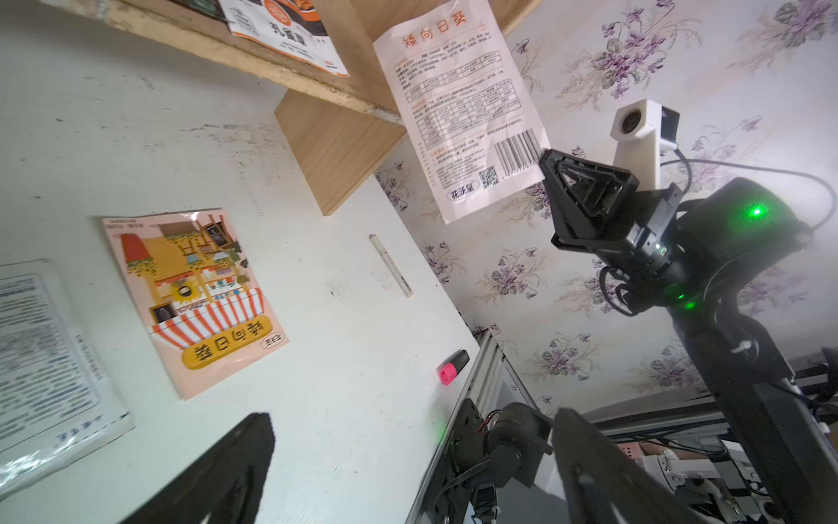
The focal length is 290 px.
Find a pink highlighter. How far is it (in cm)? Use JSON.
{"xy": [452, 366], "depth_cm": 54.6}
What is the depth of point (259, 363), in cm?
32.0
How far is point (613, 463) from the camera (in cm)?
7.1
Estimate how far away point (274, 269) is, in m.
0.38
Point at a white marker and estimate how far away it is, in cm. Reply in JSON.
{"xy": [373, 239], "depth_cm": 55.9}
